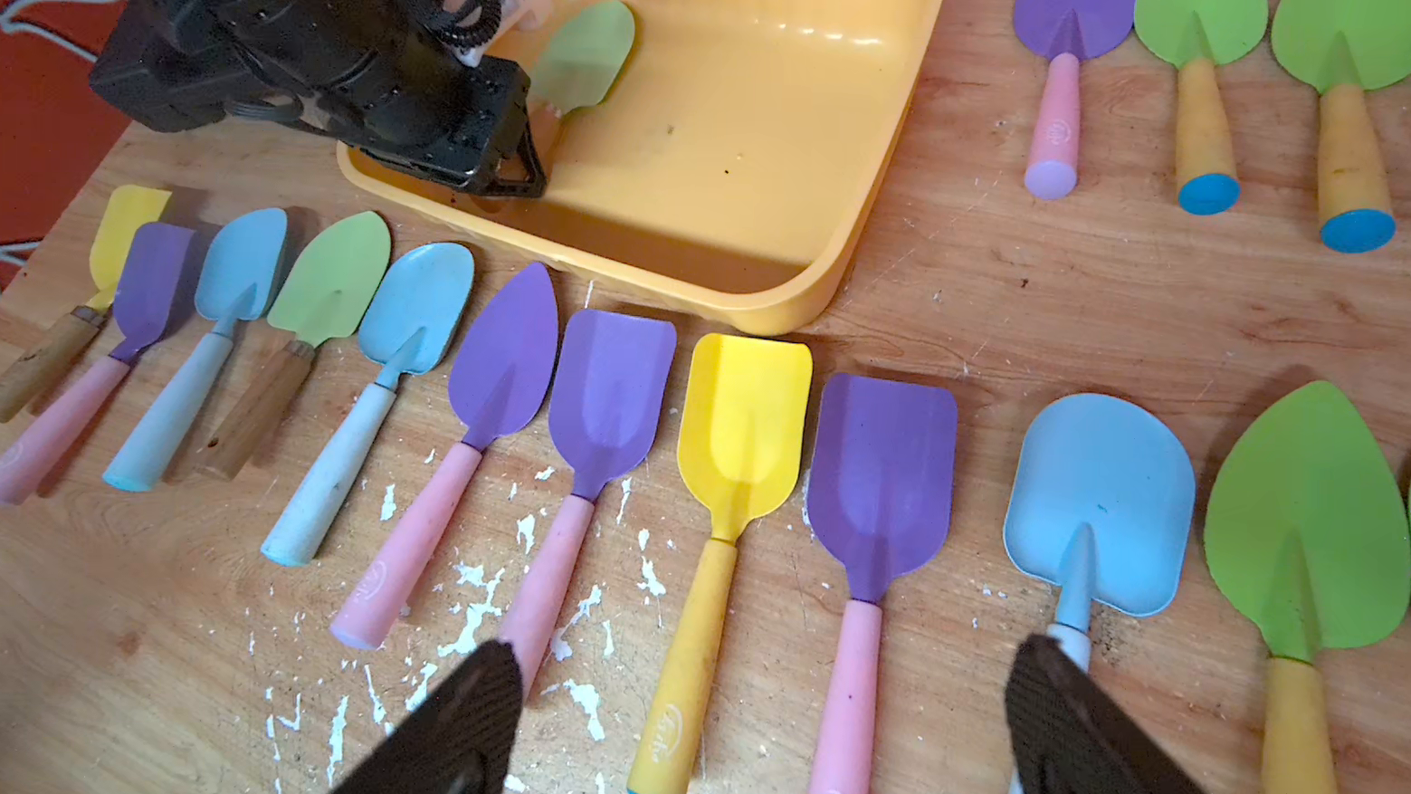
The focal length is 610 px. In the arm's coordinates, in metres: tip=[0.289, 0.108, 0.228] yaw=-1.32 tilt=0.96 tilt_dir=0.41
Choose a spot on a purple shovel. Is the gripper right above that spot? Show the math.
Purple shovel: at (889, 426)
Where the gripper would land: (868, 667)
Gap right in the picture ≈ 0.017 m
Gap up in the picture ≈ 0.102 m
Picture right, in the arm's axes = (cos(yaw), sin(yaw)) = (cos(-1.32), sin(-1.32)) = (0.248, -0.969)
Picture up, in the arm's axes = (-sin(yaw), cos(yaw)) = (0.969, 0.248)
Move = gap right * picture right + gap up * picture up = 0.017 * (0.248, -0.969) + 0.102 * (0.969, 0.248) = (0.103, 0.009) m
New position = tip + move = (0.289, 0.108) + (0.103, 0.009) = (0.392, 0.117) m
Length of the move = sqrt(0.103^2 + 0.009^2) = 0.103 m
Lined up (within 0.02 m)? 0.103 >= 0.02, so no
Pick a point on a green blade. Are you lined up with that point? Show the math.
Green blade: at (1305, 510)
Where the gripper would land: (868, 667)
Gap right in the picture ≈ 0.190 m
Gap up in the picture ≈ 0.059 m
Picture right, in the arm's axes = (cos(yaw), sin(yaw)) = (cos(-1.32), sin(-1.32)) = (0.248, -0.969)
Picture up, in the arm's axes = (-sin(yaw), cos(yaw)) = (0.969, 0.248)
Move = gap right * picture right + gap up * picture up = 0.190 * (0.248, -0.969) + 0.059 * (0.969, 0.248) = (0.104, -0.169) m
New position = tip + move = (0.289, 0.108) + (0.104, -0.169) = (0.393, -0.061) m
Length of the move = sqrt(0.104^2 + (-0.169)^2) = 0.198 m
Lined up (within 0.02 m)? 0.198 >= 0.02, so no
